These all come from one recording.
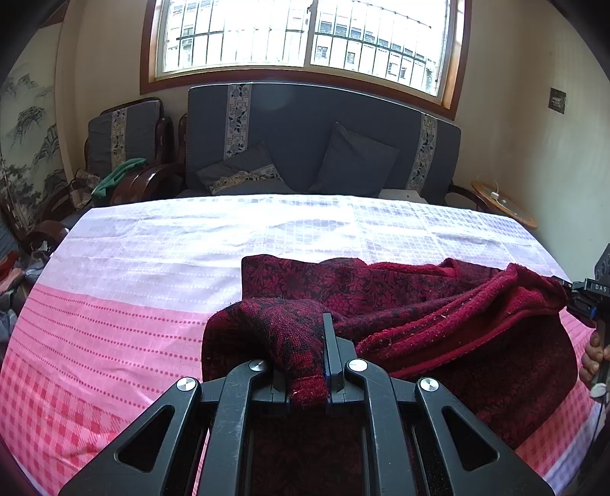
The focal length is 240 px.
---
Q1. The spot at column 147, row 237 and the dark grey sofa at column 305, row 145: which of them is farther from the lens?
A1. the dark grey sofa at column 305, row 145

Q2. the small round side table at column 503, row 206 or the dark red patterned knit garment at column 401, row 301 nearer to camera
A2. the dark red patterned knit garment

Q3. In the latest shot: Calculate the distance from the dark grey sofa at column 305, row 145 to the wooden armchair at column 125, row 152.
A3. 97.3 centimetres

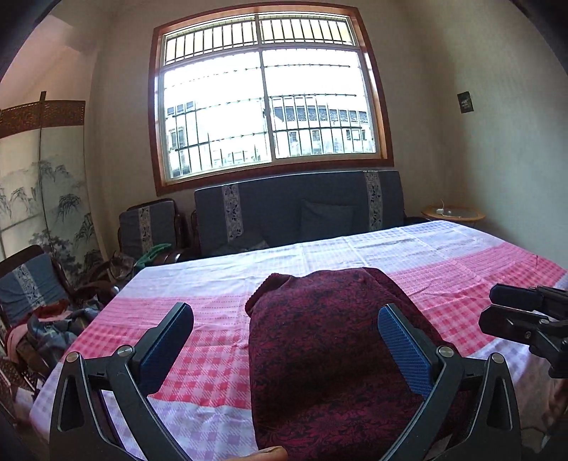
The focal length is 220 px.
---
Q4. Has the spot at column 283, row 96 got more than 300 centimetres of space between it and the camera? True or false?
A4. false

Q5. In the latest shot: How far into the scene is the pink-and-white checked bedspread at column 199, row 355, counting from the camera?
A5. 34.0 centimetres

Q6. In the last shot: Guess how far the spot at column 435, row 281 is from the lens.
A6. 45.3 centimetres

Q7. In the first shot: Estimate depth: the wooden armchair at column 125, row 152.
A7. 89.1 centimetres

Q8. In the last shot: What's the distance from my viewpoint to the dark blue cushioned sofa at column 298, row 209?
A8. 145.5 centimetres

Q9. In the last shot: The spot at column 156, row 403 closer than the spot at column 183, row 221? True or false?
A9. true

